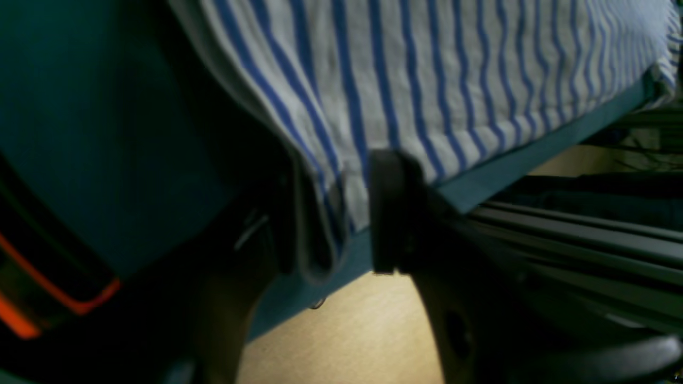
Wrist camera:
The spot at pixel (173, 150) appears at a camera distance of 9 centimetres.
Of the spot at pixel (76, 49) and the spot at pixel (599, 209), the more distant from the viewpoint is the spot at pixel (599, 209).
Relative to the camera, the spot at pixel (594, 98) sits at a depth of 21 centimetres.
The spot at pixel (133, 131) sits 8 centimetres from the camera.
